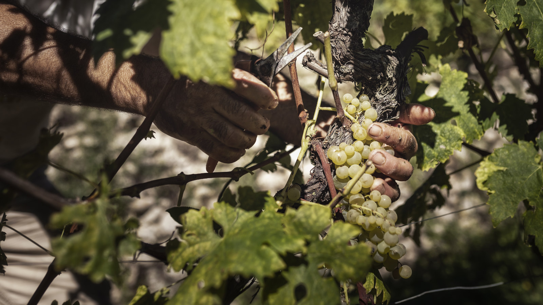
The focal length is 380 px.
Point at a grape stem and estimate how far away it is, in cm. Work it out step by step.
Location: (349, 185)
Endpoints: (330, 208), (371, 161)
Size in pixels = sqrt((371 - 330)^2 + (208 - 161)^2) = 62 px
True size ≈ 5.5 cm
Distance from the camera = focal length * true size / size in pixels = 380 * 5.5 / 62 = 33.7 cm
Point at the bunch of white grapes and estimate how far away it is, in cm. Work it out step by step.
Location: (360, 192)
Endpoints: (344, 95), (395, 277)
Size in pixels = sqrt((395 - 344)^2 + (277 - 95)^2) = 189 px
True size ≈ 18.7 cm
Distance from the camera = focal length * true size / size in pixels = 380 * 18.7 / 189 = 37.6 cm
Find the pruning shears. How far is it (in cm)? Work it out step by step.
Location: (267, 71)
Endpoints: (205, 166), (298, 27)
Size in pixels = sqrt((298 - 205)^2 + (166 - 27)^2) = 167 px
True size ≈ 17.6 cm
Distance from the camera = focal length * true size / size in pixels = 380 * 17.6 / 167 = 40.0 cm
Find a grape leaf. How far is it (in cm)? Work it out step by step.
Location: (238, 245)
Endpoints: (173, 267), (330, 212)
Size in pixels = sqrt((330 - 173)^2 + (267 - 212)^2) = 166 px
True size ≈ 12.6 cm
Distance from the camera = focal length * true size / size in pixels = 380 * 12.6 / 166 = 28.8 cm
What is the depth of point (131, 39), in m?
0.271
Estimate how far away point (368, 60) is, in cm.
38.5
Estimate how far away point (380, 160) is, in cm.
37.5
